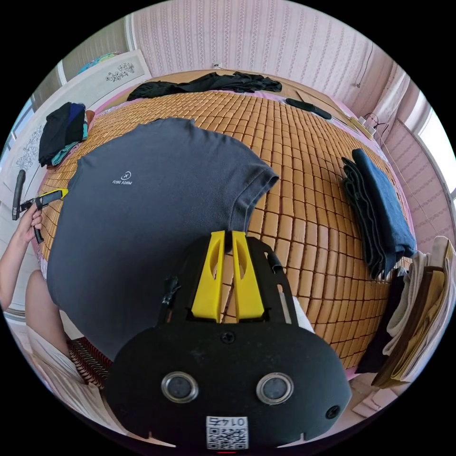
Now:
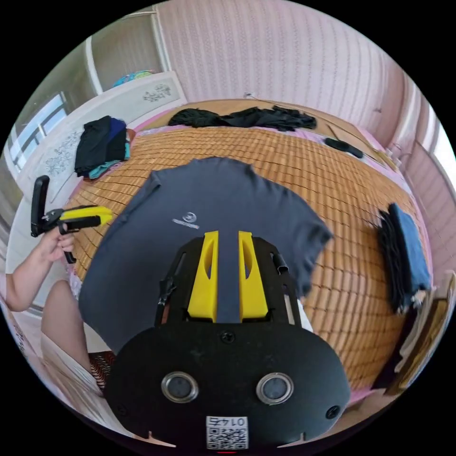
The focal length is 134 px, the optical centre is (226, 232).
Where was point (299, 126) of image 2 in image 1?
[259, 89]
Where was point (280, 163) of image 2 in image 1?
[227, 117]
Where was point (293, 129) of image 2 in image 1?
[252, 91]
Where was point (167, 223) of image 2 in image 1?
[108, 186]
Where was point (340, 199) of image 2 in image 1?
[293, 146]
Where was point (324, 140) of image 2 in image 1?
[285, 100]
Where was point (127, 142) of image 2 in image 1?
[85, 123]
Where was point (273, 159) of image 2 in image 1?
[220, 114]
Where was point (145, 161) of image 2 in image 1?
[99, 137]
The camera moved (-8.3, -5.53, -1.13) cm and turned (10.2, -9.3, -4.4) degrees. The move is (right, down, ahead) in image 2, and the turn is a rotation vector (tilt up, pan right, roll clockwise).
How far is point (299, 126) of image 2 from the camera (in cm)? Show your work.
In image 1: (259, 89)
Lens distortion: too large to triangulate
Depth ≈ 48.1 cm
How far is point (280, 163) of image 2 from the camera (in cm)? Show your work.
In image 1: (227, 117)
Lens distortion: too large to triangulate
Depth ≈ 33.8 cm
